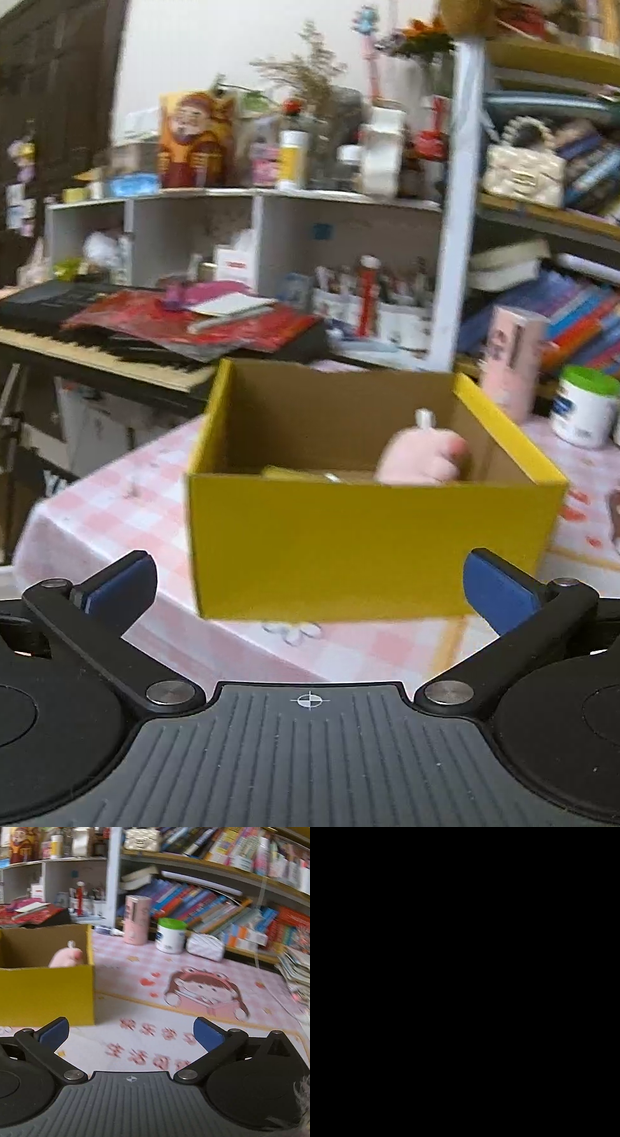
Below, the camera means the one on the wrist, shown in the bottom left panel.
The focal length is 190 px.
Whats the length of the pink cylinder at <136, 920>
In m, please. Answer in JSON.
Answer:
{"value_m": 0.170}
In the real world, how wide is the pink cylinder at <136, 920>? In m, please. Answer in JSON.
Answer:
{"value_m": 0.088}
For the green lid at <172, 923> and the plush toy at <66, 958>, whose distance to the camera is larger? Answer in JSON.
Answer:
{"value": "green lid"}
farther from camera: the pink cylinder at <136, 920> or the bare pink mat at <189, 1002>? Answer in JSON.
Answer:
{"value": "pink cylinder"}
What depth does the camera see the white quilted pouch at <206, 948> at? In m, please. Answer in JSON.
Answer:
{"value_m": 0.602}
